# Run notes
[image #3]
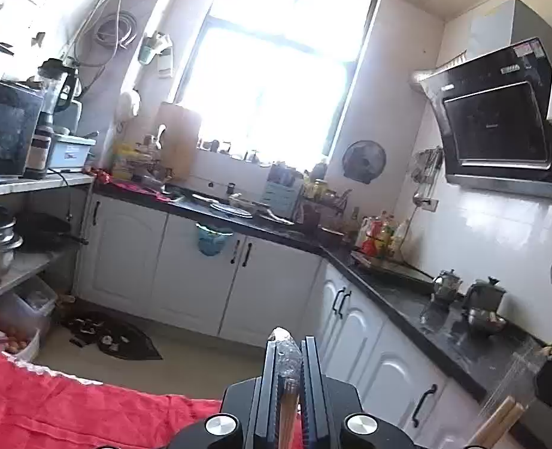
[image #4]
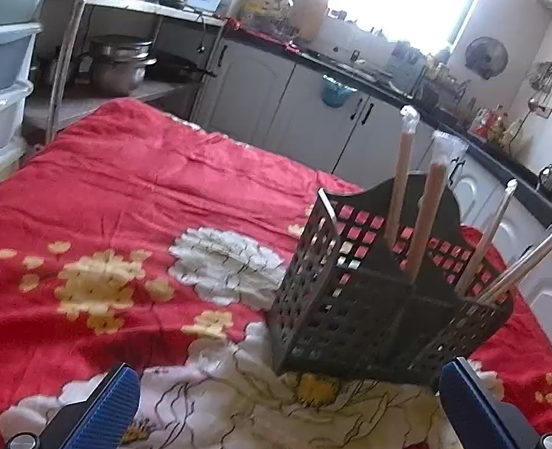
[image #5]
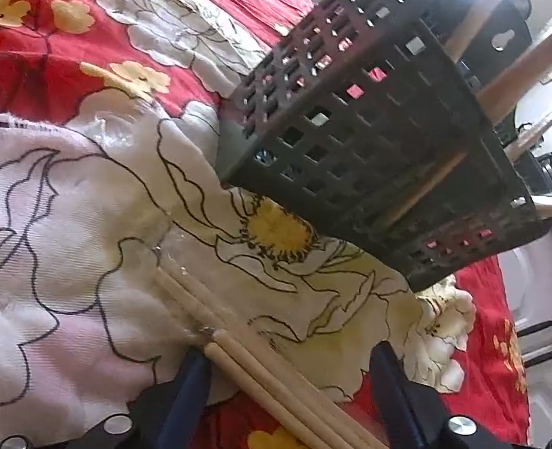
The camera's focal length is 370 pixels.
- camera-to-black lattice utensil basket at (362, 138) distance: 0.14 meters
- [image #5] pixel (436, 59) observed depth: 0.11 meters
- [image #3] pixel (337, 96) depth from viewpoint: 2.48 meters
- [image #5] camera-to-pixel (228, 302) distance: 0.13 meters
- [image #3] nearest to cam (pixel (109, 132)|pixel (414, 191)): Pixel (109, 132)
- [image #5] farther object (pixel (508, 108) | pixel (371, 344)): Pixel (371, 344)
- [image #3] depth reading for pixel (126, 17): 1.75 meters
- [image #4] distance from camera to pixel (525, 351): 0.41 meters
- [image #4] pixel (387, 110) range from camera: 1.81 meters
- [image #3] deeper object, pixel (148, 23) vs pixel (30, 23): Pixel (148, 23)
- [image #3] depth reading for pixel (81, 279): 1.78 meters
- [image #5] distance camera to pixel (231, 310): 0.12 meters
